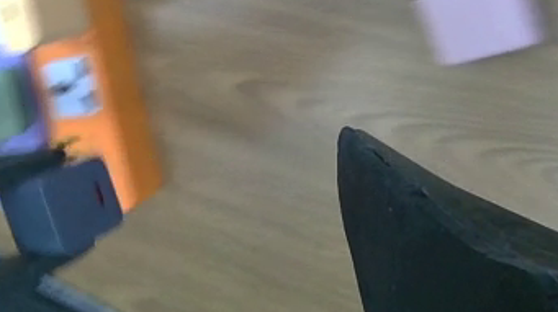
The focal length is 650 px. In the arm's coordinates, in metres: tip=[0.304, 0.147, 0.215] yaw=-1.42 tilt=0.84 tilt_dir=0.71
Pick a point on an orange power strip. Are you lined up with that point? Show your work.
Orange power strip: at (59, 4)
Spot straight below the gripper: (377, 36)
Error right in the picture ≈ -0.152 m
Error up in the picture ≈ 0.014 m
Picture right, in the arm's axes = (cos(yaw), sin(yaw)) = (cos(-1.42), sin(-1.42)) = (0.150, -0.989)
Picture up, in the arm's axes = (-sin(yaw), cos(yaw)) = (0.989, 0.150)
Move = error right × picture right + error up × picture up = -0.152 × (0.150, -0.989) + 0.014 × (0.989, 0.150) = (-0.009, 0.152) m
Target = tip + move = (0.304, 0.147) + (-0.009, 0.152) = (0.295, 0.299) m
Length of the move = √((-0.009)² + 0.152²) = 0.152 m
Lined up (within 0.02 m)? 0.152 ≥ 0.02, so no
